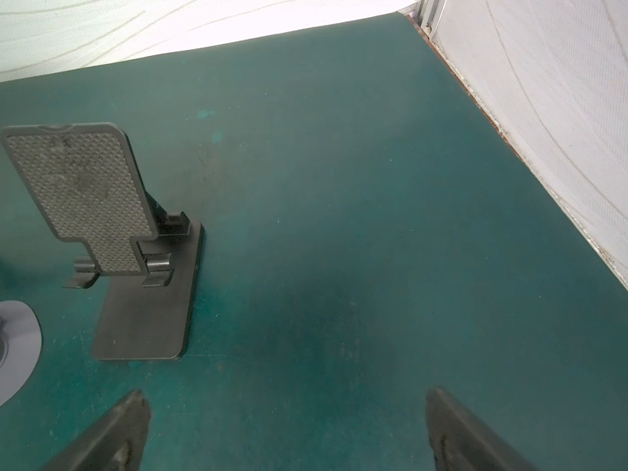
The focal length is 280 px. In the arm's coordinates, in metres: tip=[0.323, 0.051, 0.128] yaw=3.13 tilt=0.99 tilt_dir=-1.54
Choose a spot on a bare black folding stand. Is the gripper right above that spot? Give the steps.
Bare black folding stand: pixel (75, 165)
Where the gripper would land: (292, 413)
Offset right in the picture ≈ -0.115 m
Offset up in the picture ≈ 0.112 m
Picture right, in the arm's axes = (cos(yaw), sin(yaw)) = (cos(3.13), sin(3.13)) = (-1.000, 0.012)
Picture up, in the arm's axes = (-sin(yaw), cos(yaw)) = (-0.012, -1.000)
Move = offset right × picture right + offset up × picture up = -0.115 × (-1.000, 0.012) + 0.112 × (-0.012, -1.000) = (0.114, -0.113) m
New position = tip + move = (0.323, 0.051) + (0.114, -0.113) = (0.437, -0.062) m
Length of the move = √(0.114² + (-0.113)²) = 0.161 m
Lined up (within 0.02 m)? 0.161 ≥ 0.02, so no
